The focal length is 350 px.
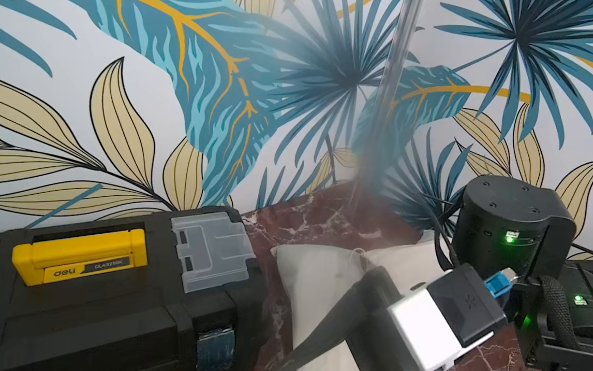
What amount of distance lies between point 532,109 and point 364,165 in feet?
1.543

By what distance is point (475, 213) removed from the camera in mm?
234

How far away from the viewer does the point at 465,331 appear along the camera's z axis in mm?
155

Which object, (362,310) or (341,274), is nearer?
(362,310)

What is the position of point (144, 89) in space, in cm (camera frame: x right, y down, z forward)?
(-24.0, -14.2, 58.1)

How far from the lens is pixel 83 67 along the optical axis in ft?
1.692

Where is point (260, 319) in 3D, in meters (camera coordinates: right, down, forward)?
(-0.046, 0.169, 0.464)

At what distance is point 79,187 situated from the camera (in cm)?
59.4

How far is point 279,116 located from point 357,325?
59.6cm

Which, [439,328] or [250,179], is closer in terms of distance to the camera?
[439,328]

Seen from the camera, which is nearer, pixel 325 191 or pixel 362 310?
pixel 362 310

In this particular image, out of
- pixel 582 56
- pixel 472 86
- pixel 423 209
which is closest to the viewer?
pixel 582 56

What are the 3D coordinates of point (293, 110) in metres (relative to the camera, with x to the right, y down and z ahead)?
(-0.004, -0.157, 0.795)

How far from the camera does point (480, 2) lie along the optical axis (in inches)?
27.94

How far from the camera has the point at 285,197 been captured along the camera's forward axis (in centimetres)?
92.8

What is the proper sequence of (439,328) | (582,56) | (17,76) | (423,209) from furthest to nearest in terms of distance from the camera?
(423,209)
(582,56)
(17,76)
(439,328)

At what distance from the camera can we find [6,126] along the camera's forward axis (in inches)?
19.52

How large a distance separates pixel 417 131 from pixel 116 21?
69.3cm

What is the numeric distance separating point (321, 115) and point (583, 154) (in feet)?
1.772

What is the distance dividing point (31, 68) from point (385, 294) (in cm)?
51.9

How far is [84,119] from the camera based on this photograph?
1.803ft

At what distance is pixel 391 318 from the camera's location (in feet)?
0.553

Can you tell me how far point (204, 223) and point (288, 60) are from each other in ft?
1.231
